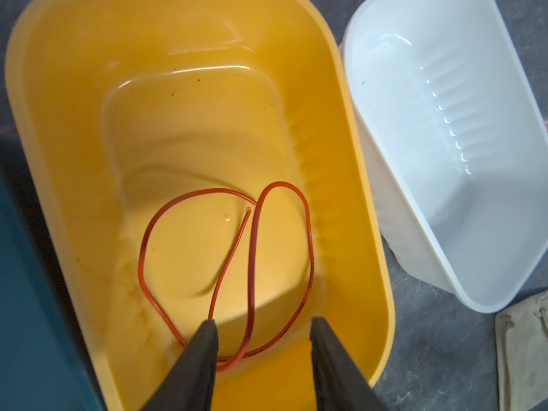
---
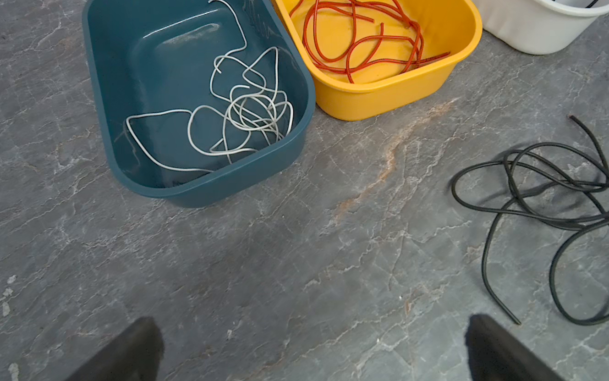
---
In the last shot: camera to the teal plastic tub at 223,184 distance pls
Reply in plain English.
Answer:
The teal plastic tub at 223,184 appears at a camera distance of 23.9 centimeters.
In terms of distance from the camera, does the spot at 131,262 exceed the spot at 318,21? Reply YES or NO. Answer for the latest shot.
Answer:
NO.
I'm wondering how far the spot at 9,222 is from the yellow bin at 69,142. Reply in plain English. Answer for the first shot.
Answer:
The vector from the yellow bin at 69,142 to the spot at 9,222 has a length of 4.6 centimeters.
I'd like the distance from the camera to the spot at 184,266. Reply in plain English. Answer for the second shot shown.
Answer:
Measured from the camera, the spot at 184,266 is 26.6 centimeters away.
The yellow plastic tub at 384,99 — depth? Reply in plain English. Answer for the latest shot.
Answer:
The camera is separated from the yellow plastic tub at 384,99 by 26.8 centimeters.
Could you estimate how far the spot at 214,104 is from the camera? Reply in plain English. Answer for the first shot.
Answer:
The camera depth at the spot at 214,104 is 17.3 centimeters.
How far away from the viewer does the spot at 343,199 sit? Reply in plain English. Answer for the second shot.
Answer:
Seen from the camera, the spot at 343,199 lies at a depth of 27.9 centimeters.
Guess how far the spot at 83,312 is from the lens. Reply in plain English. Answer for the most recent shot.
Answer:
The spot at 83,312 is at a depth of 25.7 centimeters.
